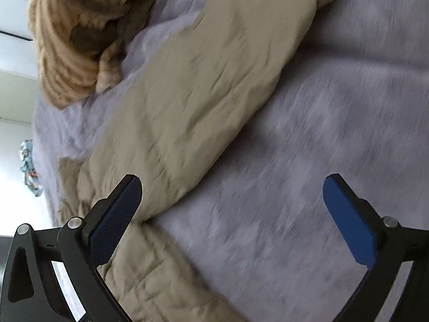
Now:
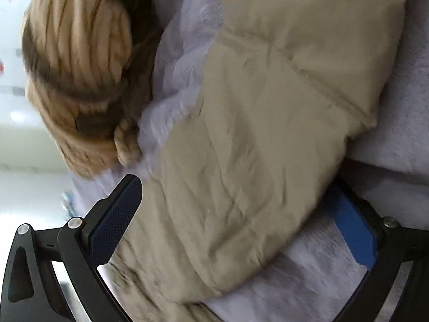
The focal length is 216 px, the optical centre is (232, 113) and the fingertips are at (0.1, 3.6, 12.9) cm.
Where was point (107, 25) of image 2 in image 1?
out of view
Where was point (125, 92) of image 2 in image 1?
[126, 14]
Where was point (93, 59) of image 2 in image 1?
out of view
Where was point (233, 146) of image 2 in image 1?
[229, 32]
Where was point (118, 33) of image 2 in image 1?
out of view
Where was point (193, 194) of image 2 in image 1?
[181, 79]
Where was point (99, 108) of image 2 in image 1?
[97, 24]
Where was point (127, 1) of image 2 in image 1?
out of view
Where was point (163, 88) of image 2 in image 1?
[162, 15]
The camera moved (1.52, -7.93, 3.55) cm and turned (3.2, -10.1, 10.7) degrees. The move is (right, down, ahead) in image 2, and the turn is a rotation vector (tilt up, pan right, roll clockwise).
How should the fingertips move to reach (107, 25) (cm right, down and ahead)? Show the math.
Match in image 1: out of view, so can't triangulate
Depth by eye ≈ 21.5 cm
Right of the camera ≈ -15.2 cm
Down from the camera ≈ -10.6 cm
From the fingertips = (right, down, depth) - fingertips = (-15.2, -10.6, 21.5) - (0.1, 3.6, 12.9) = (-15.3, -14.2, 8.6) cm
Between the fingers? no
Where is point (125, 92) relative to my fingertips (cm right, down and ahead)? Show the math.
Match in image 1: (126, 14)
Lens distortion: too large to triangulate
Depth by eye ≈ 29.0 cm
Right of the camera ≈ -15.8 cm
Down from the camera ≈ -3.1 cm
From the fingertips = (right, down, depth) - fingertips = (-15.8, -3.1, 29.0) - (0.1, 3.6, 12.9) = (-15.9, -6.7, 16.1) cm
Between the fingers? no
